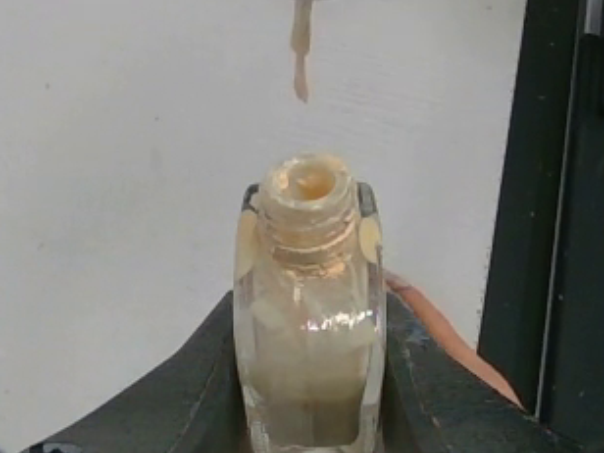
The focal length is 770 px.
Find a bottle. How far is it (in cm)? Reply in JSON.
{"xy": [308, 285], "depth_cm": 10.6}
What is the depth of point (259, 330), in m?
0.10
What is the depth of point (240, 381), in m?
0.11
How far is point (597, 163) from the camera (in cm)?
43.6
